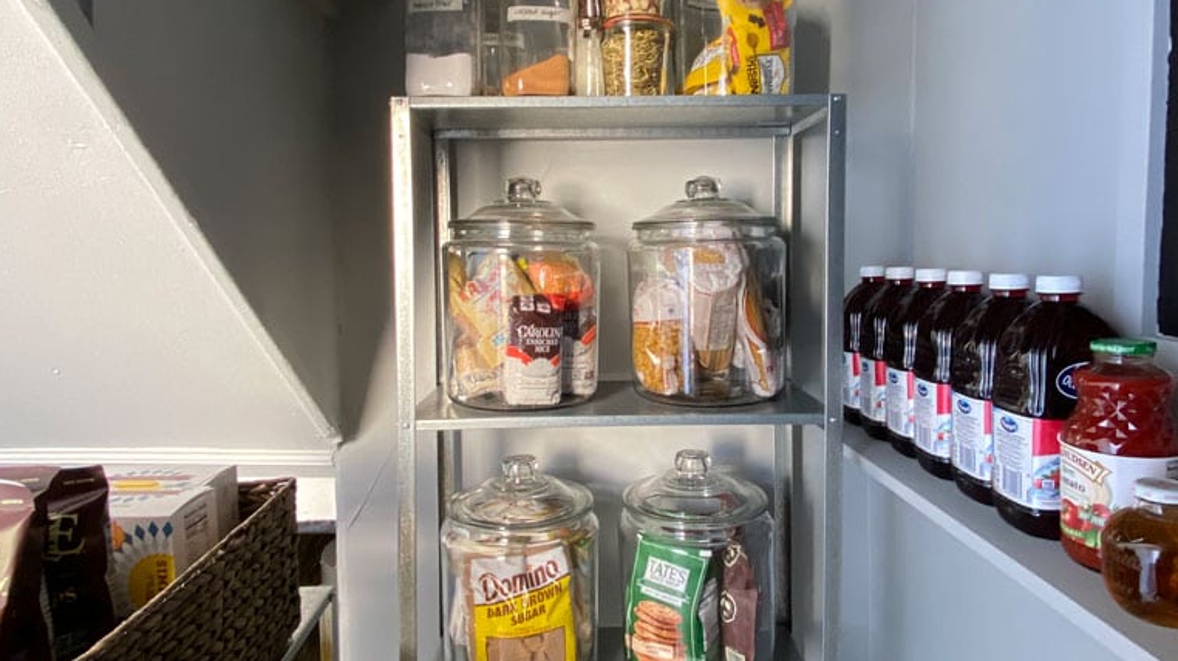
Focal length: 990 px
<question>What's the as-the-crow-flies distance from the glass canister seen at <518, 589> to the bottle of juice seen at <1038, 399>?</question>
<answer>697 mm</answer>
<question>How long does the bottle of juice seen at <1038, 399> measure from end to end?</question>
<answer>251 mm</answer>
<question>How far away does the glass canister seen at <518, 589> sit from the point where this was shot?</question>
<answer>1298 mm</answer>
